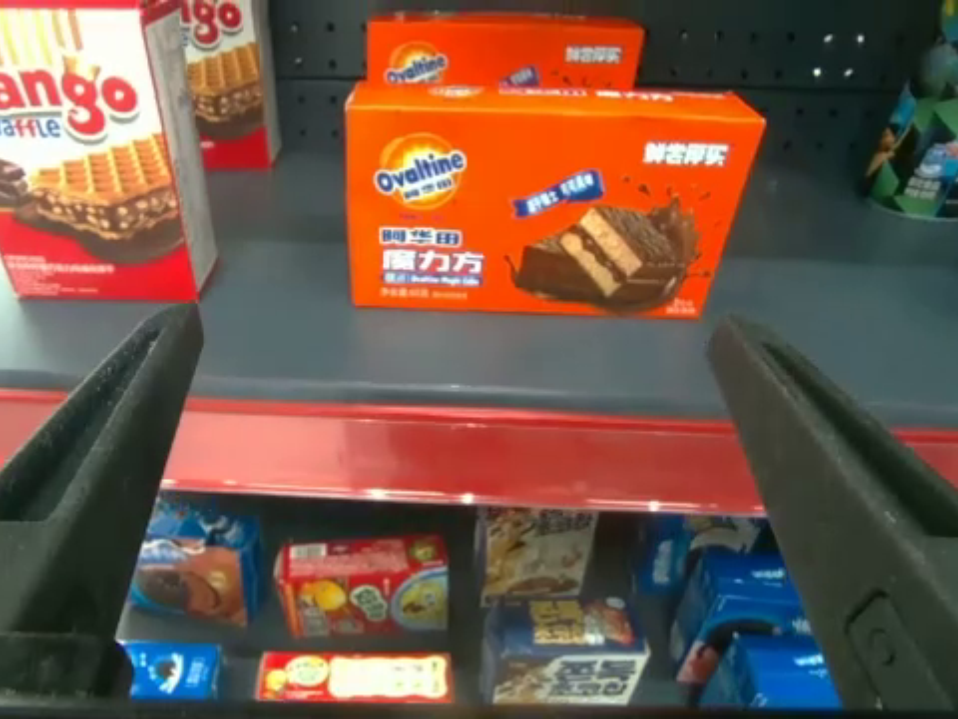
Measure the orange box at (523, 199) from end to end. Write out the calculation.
True size ≈ 16.7 cm
Opposite edges: (347, 194), (736, 206)
Size in the image = √((736 - 347)² + (206 - 194)²) = 389 px
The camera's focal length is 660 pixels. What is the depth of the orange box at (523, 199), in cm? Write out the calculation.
Distance from the camera = focal length · true size / size in the image = 660 · 16.7 / 389 = 28.3 cm
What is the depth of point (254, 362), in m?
0.29
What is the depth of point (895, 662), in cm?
7.6
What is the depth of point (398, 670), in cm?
50.7
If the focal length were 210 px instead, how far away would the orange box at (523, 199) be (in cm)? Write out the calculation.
Distance from the camera = focal length · true size / size in the image = 210 · 16.7 / 389 = 9.0 cm
